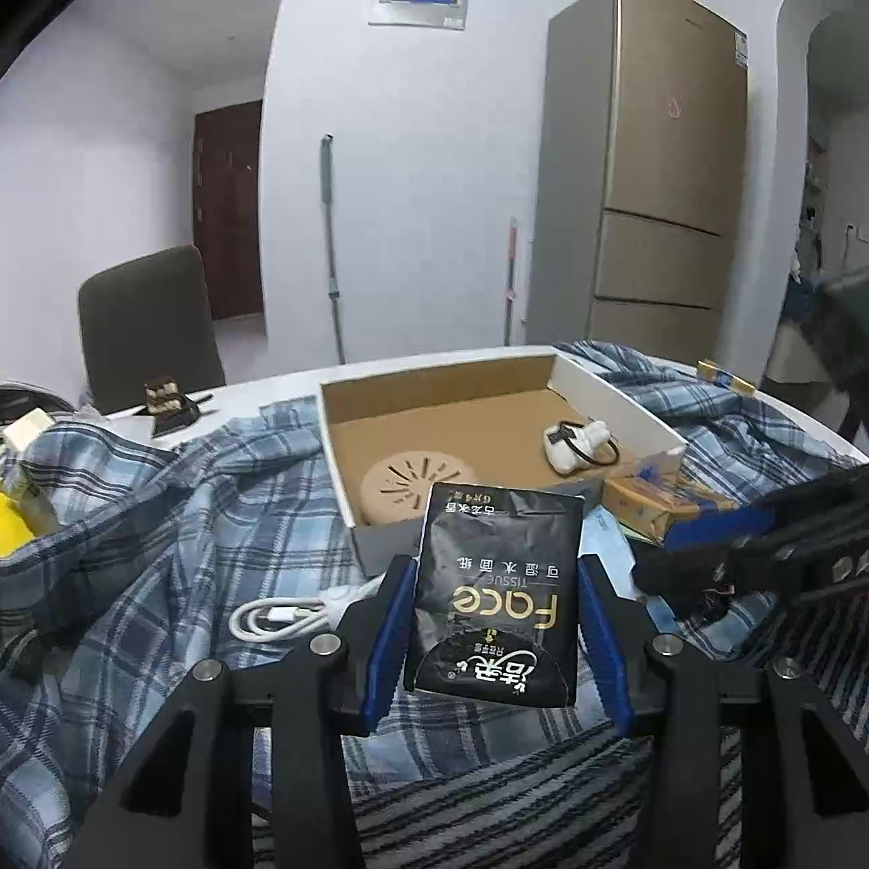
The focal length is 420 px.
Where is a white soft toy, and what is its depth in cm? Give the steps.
Location: (572, 444)
Edges: (545, 453), (611, 437)
Size in the image = √((611 - 545)² + (453 - 437)²) = 68 px
Real size ≈ 5.2 cm
Distance from the camera = focal length × real size / size in the image = 420 × 5.2 / 68 = 32.1 cm
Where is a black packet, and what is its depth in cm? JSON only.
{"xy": [497, 576], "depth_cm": 11.3}
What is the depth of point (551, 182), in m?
1.15
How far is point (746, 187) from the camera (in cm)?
113.1
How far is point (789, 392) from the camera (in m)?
1.90
